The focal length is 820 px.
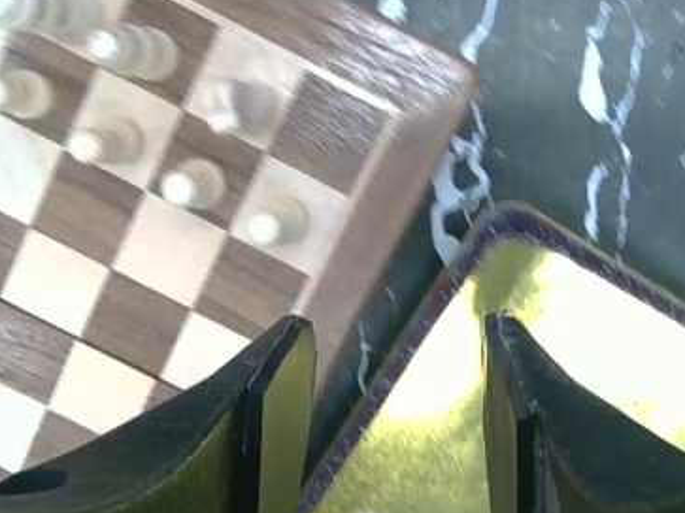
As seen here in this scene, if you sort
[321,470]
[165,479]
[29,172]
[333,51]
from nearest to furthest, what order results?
[165,479]
[333,51]
[29,172]
[321,470]

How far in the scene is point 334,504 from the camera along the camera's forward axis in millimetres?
315

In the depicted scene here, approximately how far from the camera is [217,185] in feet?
0.900

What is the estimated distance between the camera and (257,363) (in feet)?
0.394

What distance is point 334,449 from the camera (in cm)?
30.5

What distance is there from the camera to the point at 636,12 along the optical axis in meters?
0.269

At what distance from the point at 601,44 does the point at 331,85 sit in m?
0.095

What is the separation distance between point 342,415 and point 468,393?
48 millimetres

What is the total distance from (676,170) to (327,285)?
0.422ft

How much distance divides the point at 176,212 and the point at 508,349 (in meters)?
0.180

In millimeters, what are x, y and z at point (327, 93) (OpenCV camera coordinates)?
(-4, -53, 266)

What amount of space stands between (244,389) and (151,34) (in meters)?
0.187

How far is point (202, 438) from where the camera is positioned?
91mm

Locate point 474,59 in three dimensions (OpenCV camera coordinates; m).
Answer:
(0.046, -0.069, 0.281)

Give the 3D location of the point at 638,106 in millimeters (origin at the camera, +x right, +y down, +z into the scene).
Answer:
(103, -52, 275)

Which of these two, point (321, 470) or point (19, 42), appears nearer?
point (19, 42)

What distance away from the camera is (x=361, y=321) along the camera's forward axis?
0.304 meters

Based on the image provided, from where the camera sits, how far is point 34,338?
296 mm

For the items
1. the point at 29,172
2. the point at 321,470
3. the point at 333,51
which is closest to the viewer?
the point at 333,51

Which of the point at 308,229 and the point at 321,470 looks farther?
the point at 321,470

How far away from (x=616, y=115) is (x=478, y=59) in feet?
0.171

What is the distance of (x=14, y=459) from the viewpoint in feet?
1.007

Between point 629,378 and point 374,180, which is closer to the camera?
point 374,180
